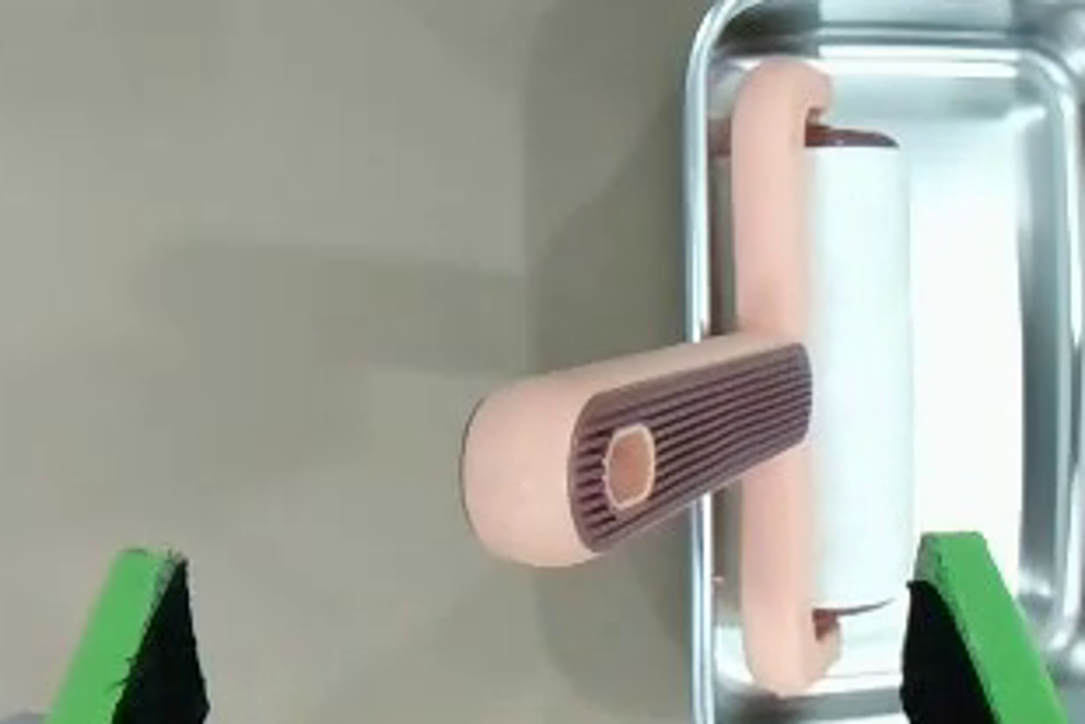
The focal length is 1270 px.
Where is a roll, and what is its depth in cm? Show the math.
Pixel: (859, 183)
Opposite edges: (855, 137), (864, 606)
Span in the image = sqrt((864 - 855)**2 + (606 - 137)**2) = 469 px
Real span ~ 10.0 cm
Depth = focal length * real span / span in the image = 1270 * 10.0 / 469 = 27.1 cm
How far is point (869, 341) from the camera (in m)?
0.26
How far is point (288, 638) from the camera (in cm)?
29.3
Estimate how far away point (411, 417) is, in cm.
29.8
